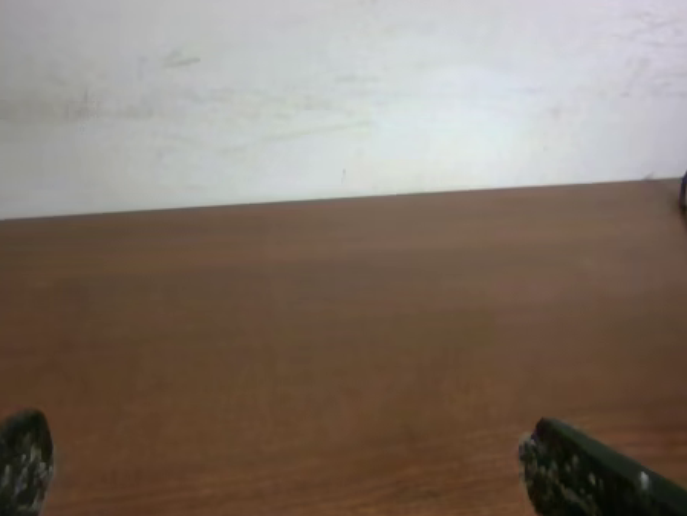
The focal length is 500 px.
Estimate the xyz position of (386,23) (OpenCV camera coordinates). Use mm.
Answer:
(46, -258, 554)

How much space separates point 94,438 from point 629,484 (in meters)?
0.31

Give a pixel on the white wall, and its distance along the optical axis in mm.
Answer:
(299,80), 565 mm

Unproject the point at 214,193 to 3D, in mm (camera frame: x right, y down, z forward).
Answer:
(-161, -80, 610)

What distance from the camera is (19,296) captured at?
0.42 meters

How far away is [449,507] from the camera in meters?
0.27

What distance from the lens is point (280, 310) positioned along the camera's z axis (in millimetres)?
423

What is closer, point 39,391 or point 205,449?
point 205,449

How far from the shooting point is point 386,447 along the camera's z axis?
0.30m

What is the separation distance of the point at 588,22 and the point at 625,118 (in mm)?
141

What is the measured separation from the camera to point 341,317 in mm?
417

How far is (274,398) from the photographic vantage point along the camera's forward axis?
1.092 feet

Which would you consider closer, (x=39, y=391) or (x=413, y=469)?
(x=413, y=469)

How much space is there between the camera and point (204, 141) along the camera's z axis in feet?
1.89

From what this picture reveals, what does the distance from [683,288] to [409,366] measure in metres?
0.28

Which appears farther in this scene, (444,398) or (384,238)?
(384,238)

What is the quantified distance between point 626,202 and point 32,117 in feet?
2.34

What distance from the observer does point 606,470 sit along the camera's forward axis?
0.08 m
